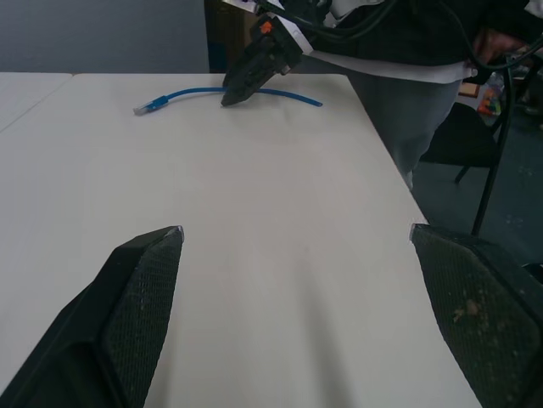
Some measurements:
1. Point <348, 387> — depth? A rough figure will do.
Its depth is about 17 centimetres.
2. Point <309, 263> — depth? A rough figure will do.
Its depth is about 23 centimetres.
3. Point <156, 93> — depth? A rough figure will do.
Its depth is about 45 centimetres.
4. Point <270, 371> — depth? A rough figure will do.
Its depth is about 18 centimetres.
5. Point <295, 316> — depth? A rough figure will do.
Its depth is about 20 centimetres.
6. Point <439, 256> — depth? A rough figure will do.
Its depth is about 9 centimetres.
